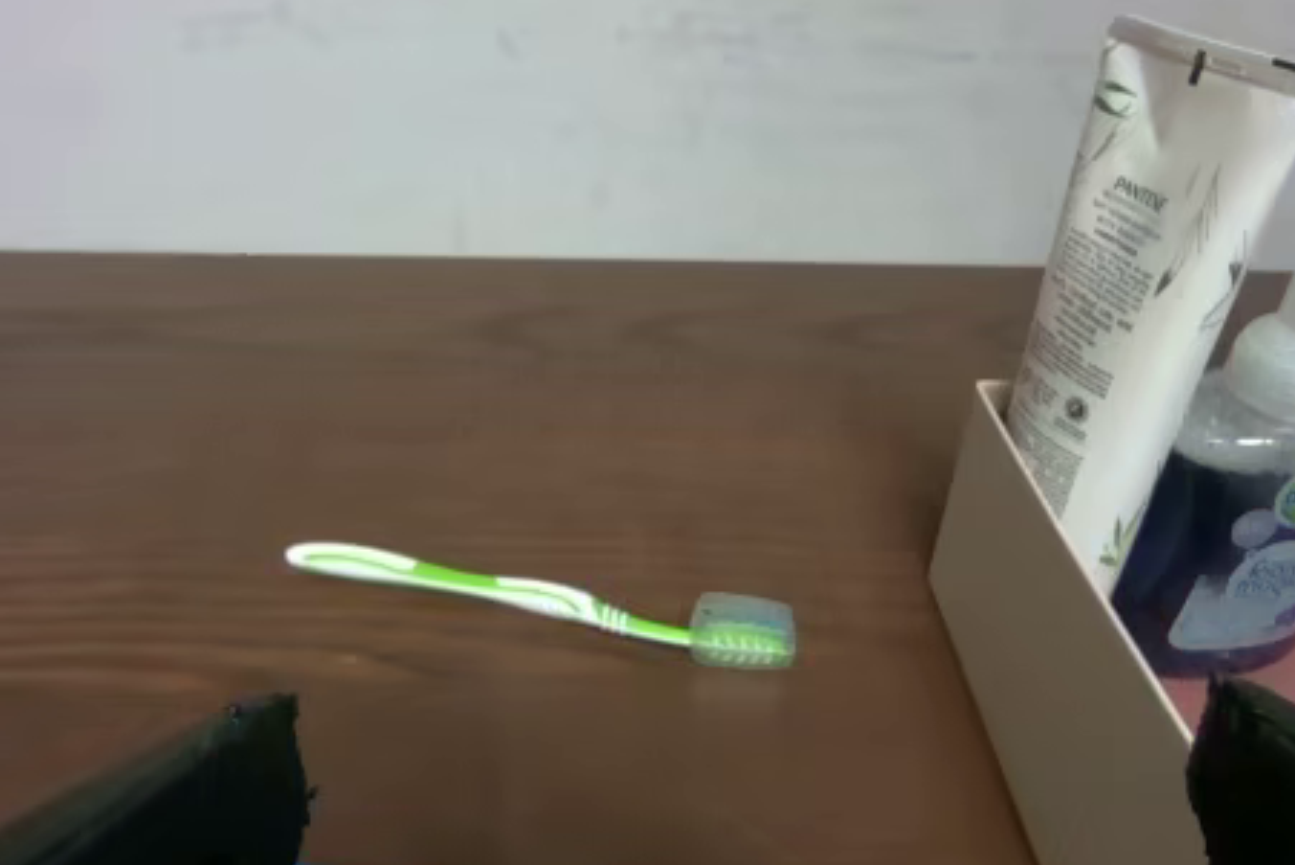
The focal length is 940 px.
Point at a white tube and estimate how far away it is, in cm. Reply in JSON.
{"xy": [1204, 104], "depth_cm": 23.6}
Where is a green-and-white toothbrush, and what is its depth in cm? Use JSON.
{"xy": [739, 636], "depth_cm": 31.9}
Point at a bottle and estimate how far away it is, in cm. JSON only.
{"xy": [1287, 441], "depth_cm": 28.2}
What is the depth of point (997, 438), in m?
0.297
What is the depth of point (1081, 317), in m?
0.270
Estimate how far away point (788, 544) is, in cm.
38.4
